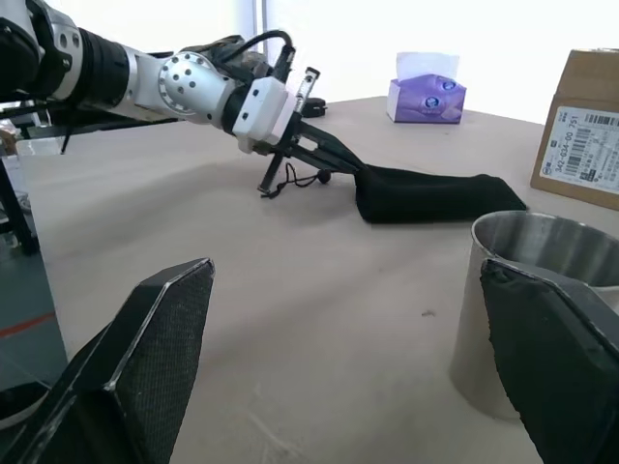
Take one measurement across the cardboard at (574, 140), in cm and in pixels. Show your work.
True span ~ 15.0 cm
Opposite edges: (574, 50), (574, 197)
Span in the image = 197 - 50 = 147 px
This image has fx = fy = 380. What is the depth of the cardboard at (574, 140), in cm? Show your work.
Distance from the camera = focal length * true span / span in the image = 380 * 15.0 / 147 = 38.8 cm
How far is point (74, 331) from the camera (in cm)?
22.3
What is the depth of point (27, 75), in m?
0.261
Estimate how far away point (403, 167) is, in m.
0.496
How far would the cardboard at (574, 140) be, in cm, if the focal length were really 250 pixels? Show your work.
Distance from the camera = focal length * true span / span in the image = 250 * 15.0 / 147 = 25.5 cm
